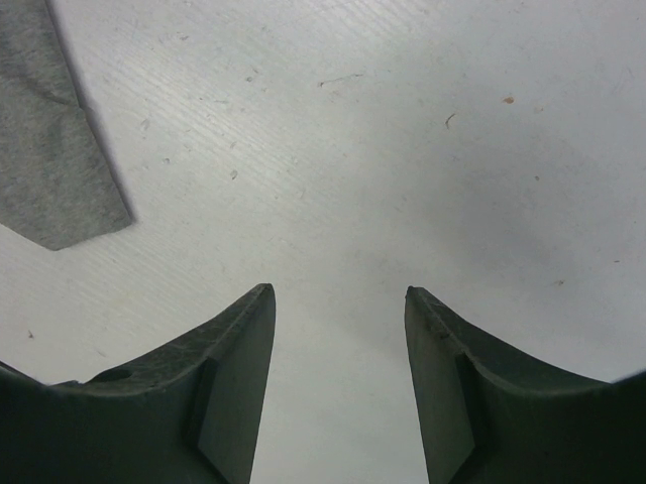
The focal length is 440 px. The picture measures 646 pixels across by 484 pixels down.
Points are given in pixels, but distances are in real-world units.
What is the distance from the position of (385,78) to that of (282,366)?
0.619ft

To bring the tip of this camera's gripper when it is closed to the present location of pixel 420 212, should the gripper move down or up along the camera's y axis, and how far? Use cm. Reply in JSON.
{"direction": "up", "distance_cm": 3.4}

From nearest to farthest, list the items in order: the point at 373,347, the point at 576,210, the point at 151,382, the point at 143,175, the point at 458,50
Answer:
1. the point at 151,382
2. the point at 458,50
3. the point at 576,210
4. the point at 143,175
5. the point at 373,347

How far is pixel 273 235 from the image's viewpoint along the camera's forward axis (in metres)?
0.254

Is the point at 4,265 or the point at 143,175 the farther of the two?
the point at 4,265

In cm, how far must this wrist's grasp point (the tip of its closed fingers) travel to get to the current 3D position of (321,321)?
12.7

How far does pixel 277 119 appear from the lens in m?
0.228

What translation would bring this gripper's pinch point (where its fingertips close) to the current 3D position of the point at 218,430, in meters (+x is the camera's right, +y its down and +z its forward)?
(-0.025, 0.017, -0.066)

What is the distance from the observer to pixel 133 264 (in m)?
0.275

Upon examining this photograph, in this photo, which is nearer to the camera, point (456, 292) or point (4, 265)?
point (456, 292)

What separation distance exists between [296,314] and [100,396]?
0.756 ft

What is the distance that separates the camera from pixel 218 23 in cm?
21.4

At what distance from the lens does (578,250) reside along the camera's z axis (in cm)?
23.1

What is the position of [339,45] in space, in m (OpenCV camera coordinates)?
(0.008, -0.094, 0.209)

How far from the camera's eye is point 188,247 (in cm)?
26.5

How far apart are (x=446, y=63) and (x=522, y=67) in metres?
0.036

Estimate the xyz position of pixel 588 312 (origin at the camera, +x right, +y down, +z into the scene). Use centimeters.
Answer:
(15.4, 4.1, 24.4)

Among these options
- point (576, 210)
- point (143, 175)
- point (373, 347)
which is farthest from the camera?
point (373, 347)

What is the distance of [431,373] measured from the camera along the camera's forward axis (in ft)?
0.335

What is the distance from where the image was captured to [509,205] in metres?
0.227

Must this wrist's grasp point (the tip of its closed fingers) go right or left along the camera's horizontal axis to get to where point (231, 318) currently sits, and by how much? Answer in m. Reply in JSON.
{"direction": "left", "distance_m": 0.028}

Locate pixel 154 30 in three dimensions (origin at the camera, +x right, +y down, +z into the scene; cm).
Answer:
(-8.3, -10.5, 21.9)

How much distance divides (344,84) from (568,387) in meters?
0.185

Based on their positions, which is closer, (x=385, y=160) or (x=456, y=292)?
(x=385, y=160)

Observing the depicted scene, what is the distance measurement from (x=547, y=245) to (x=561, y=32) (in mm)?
106

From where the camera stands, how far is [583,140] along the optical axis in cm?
20.9

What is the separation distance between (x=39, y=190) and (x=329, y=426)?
23.7 cm
